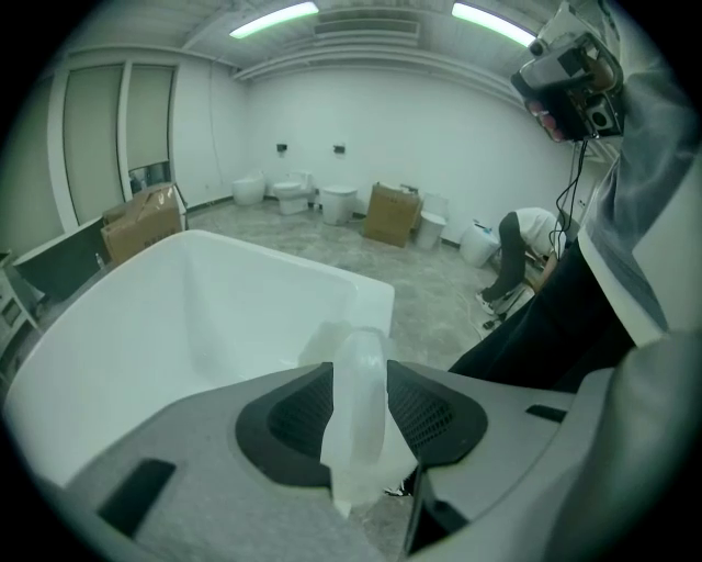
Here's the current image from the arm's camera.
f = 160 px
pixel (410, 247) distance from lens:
213 centimeters
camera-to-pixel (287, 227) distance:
197 centimeters
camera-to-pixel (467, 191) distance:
209 centimeters
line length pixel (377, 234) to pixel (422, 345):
152 centimeters
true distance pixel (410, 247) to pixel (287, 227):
162 centimeters
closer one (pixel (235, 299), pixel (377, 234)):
pixel (235, 299)
